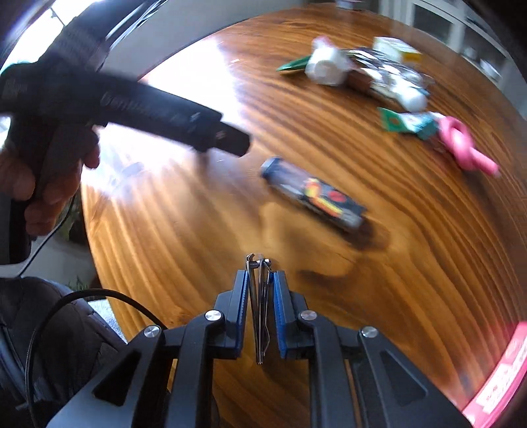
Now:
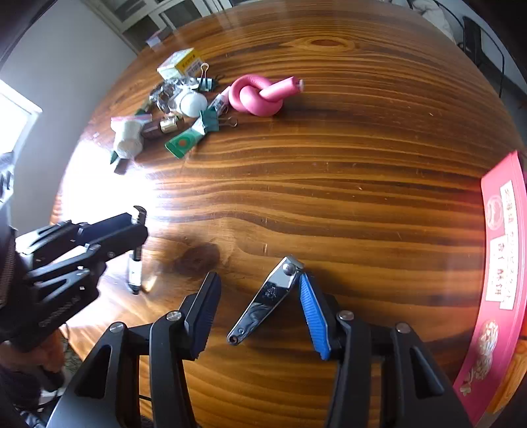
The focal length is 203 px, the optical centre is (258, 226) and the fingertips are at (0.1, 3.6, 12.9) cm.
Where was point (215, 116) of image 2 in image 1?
[432, 130]
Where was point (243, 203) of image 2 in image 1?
[426, 218]
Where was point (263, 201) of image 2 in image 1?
[438, 229]
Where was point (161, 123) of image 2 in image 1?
[371, 84]
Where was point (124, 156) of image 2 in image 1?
[317, 75]
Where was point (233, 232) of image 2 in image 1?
[410, 235]
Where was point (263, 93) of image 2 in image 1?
[473, 152]
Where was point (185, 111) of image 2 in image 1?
[402, 97]
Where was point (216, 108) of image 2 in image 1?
[434, 125]
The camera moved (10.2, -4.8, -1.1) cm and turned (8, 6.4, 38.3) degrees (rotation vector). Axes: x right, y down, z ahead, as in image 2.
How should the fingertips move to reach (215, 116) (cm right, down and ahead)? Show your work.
Match in image 1: (432, 130)
Lens distortion: too large to triangulate
Estimated depth ≈ 16.9 cm
Right of the camera ≈ -4.1 cm
Down from the camera ≈ -10.5 cm
Offset = (right, down, depth) − fingertips = (-4.1, -10.5, 16.9) − (0.1, 3.6, 12.9) = (-4.2, -14.1, 4.0) cm
Between the fingers? no
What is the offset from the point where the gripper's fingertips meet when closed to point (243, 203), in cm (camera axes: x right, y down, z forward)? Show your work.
Match in image 1: (426, 218)
Lens distortion: too large to triangulate
Estimated depth ≈ 14.8 cm
Right of the camera = (x − centre x) × depth ÷ focal length = (243 − 258) × 14.8 ÷ 203 = -1.1 cm
Down from the camera = (y − centre y) × depth ÷ focal length = (203 − 226) × 14.8 ÷ 203 = -1.7 cm
Offset = (right, down, depth) − fingertips = (-1.1, -1.7, 14.8) − (0.1, 3.6, 12.9) = (-1.2, -5.3, 1.9) cm
Between the fingers? no
